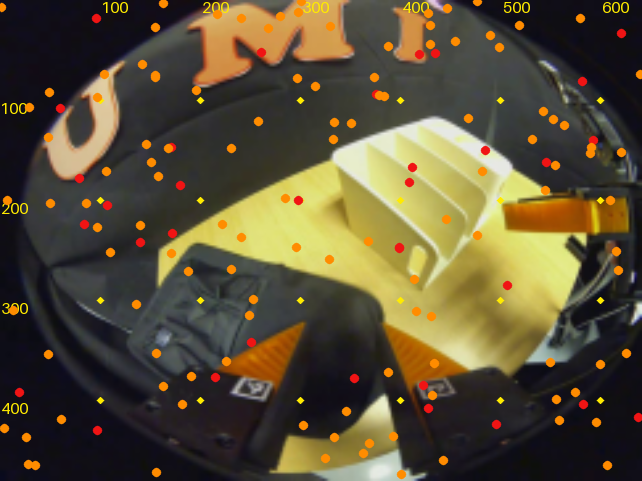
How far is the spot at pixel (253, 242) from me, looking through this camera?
50.2 centimetres
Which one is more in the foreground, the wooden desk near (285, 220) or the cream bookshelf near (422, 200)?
The cream bookshelf
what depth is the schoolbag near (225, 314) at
30.2 centimetres
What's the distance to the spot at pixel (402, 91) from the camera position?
49.7 centimetres
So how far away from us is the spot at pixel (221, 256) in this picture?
38.1 centimetres
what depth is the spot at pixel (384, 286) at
35.9 centimetres
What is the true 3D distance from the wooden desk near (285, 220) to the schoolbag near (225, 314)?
29.9 centimetres
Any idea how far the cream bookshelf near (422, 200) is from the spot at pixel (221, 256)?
38.2 centimetres
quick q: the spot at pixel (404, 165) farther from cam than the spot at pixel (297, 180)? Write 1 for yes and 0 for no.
0
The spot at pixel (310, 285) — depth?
35.4 centimetres
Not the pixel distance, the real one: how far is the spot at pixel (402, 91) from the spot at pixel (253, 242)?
70.1 centimetres
